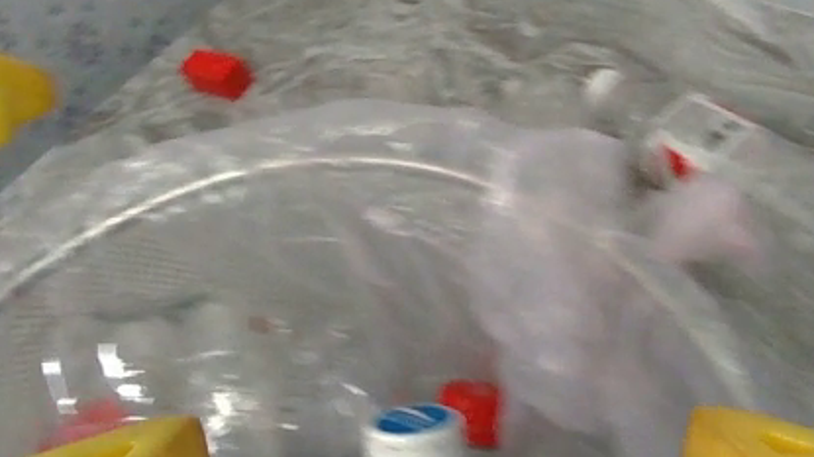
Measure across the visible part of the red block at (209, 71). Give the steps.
Physical span ≈ 6.8 cm
Opposite edges: (182, 65), (252, 82)
Span in the image = √((252 − 182)² + (82 − 65)²) = 72 px
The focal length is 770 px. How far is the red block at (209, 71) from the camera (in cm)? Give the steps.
Distance from the camera = focal length × physical span ÷ span in the image = 770 × 6.8 ÷ 72 = 72.7 cm
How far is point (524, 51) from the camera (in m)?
0.646
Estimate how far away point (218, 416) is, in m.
0.237
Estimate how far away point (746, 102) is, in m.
0.553
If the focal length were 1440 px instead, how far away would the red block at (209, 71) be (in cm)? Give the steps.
Distance from the camera = focal length × physical span ÷ span in the image = 1440 × 6.8 ÷ 72 = 136.0 cm
